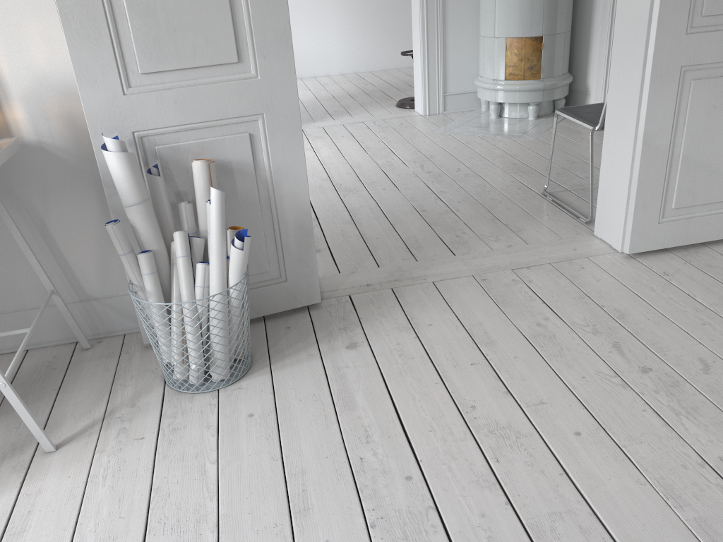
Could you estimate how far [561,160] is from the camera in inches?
156

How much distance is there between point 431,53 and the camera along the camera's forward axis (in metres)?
5.18

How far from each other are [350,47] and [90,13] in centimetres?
629

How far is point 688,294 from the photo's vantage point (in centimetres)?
235

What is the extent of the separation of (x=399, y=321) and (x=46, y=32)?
1.49 meters

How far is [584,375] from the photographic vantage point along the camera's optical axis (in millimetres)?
1940

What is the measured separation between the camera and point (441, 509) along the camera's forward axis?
150 centimetres

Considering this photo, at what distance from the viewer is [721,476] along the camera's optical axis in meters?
1.54

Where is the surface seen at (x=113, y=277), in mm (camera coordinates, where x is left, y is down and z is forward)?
(904, 32, 2280)

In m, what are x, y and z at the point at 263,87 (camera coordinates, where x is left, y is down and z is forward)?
(0.32, -0.59, 2.04)

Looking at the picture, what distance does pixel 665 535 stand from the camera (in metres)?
1.40

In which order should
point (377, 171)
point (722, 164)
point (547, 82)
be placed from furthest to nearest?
point (547, 82) → point (377, 171) → point (722, 164)

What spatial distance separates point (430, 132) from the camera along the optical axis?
4.85 meters

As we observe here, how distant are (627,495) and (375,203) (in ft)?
7.37

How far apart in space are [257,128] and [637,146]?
1.47 meters

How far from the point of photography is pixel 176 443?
179 cm

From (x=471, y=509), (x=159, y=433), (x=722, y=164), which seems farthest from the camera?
(x=722, y=164)

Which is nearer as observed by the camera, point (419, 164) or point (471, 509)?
point (471, 509)

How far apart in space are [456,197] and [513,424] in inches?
74.9

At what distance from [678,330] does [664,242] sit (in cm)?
63

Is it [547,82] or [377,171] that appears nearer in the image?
[377,171]

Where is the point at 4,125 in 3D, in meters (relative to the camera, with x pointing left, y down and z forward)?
(1.14, -0.46, 2.00)

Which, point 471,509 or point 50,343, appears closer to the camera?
point 471,509
